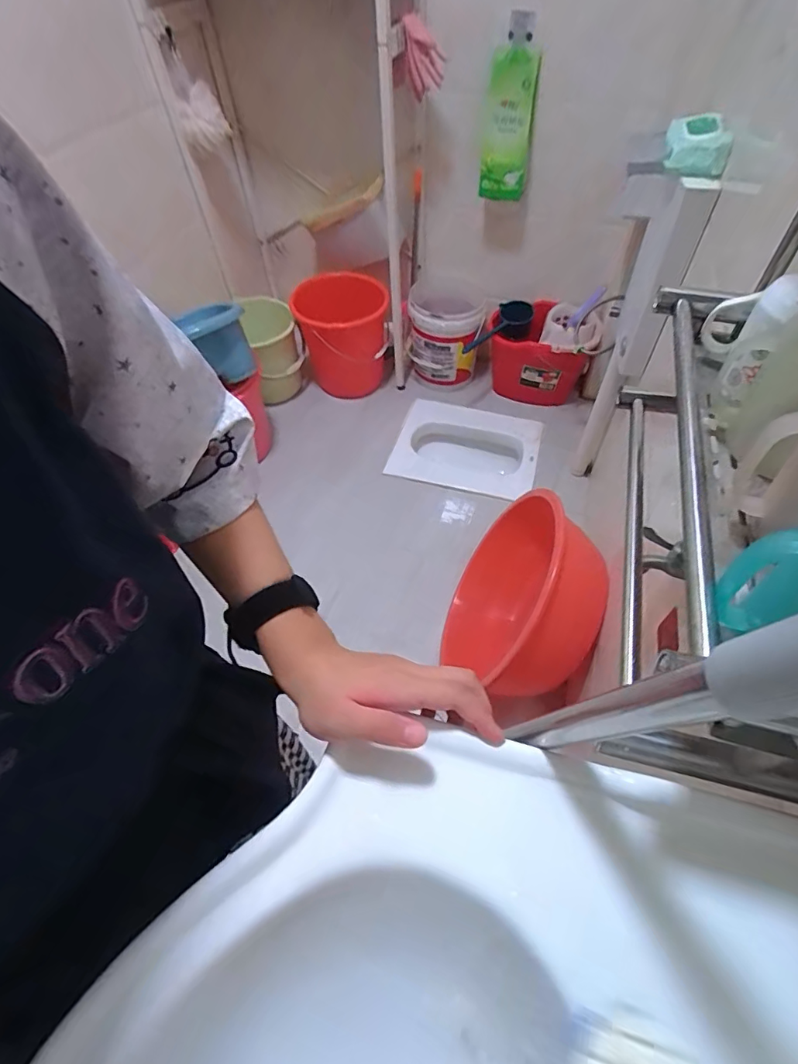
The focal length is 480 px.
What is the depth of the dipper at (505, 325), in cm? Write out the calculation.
Edges: (462, 351), (531, 305)
Actual span ≈ 30.4 cm
Apparent span = sqrt((531 - 462)^2 + (351 - 305)^2) = 83 px
Depth = focal length * actual span / apparent span = 480 * 30.4 / 83 = 175.8 cm
